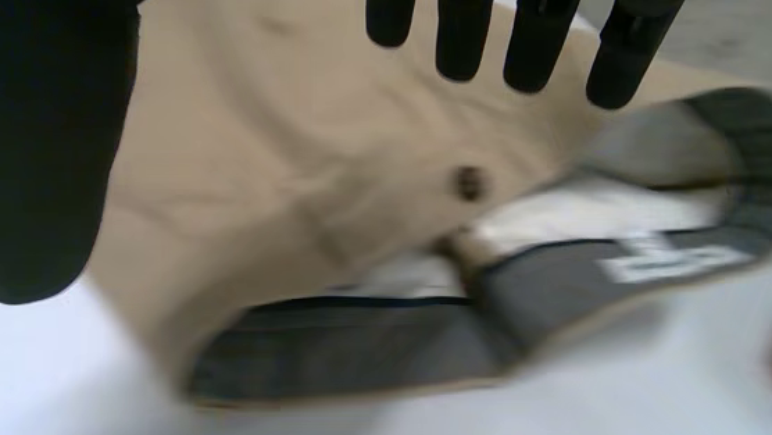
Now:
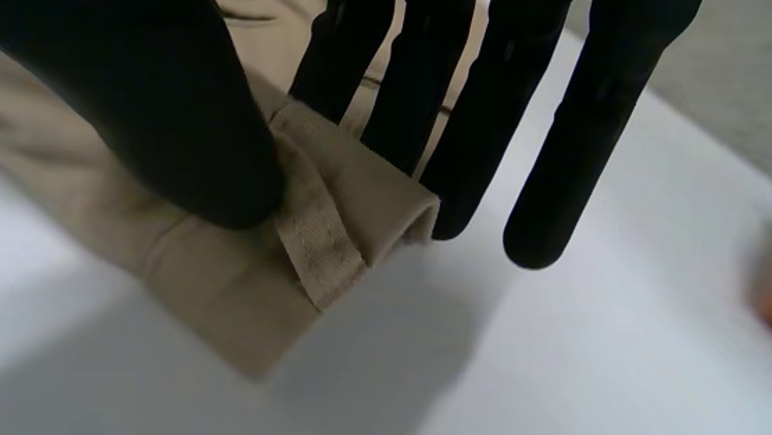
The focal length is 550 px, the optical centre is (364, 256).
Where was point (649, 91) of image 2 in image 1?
hidden
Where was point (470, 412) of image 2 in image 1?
[562, 431]
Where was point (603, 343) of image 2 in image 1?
[651, 393]
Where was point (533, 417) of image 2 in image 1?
out of view
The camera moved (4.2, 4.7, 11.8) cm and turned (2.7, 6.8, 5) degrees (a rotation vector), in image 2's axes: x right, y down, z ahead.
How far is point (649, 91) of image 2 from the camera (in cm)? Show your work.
Match in image 1: hidden, so can't triangulate
Depth ≈ 59.2 cm
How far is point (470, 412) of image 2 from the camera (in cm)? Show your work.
Match in image 1: (562, 431)
Lens distortion: small
Without the rotation = (562, 431) rotated by (-2.7, -6.8, -5) degrees = (509, 438)
Disparity in x = 509 - 470 = 39 px
Pixels from centre = 509 - 364 = 145 px
Depth = (focal length · move right - pixels from centre · move ahead) / disparity = (550 · 4.2 - 145 · 11.8) / 39 = (2310 - 1711) / 39 = 599 / 39 = 15.4 cm
